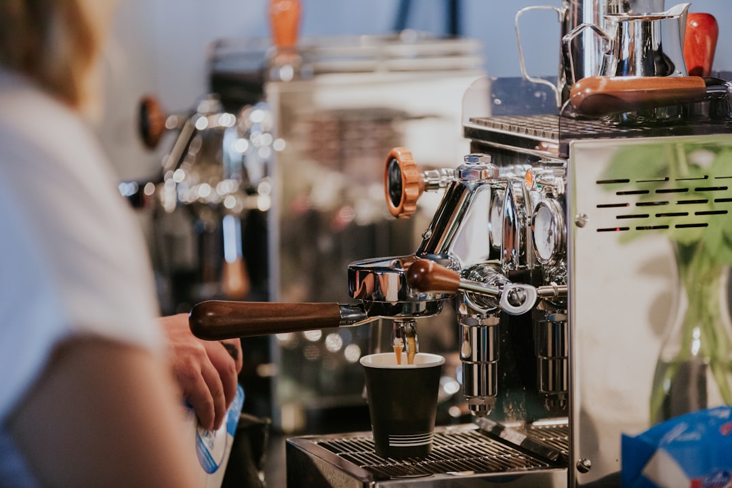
the wooden portafilter handle seen at (x=259, y=318) width (real): 3 cm
line length the wooden portafilter handle seen at (x=259, y=318) to the black cup seen at (x=402, y=403): 15 cm
the wooden portafilter handle seen at (x=259, y=318) measured length: 13 cm
length of the black cup: 9 cm
approx. length of the machine gauge dial: 6 cm
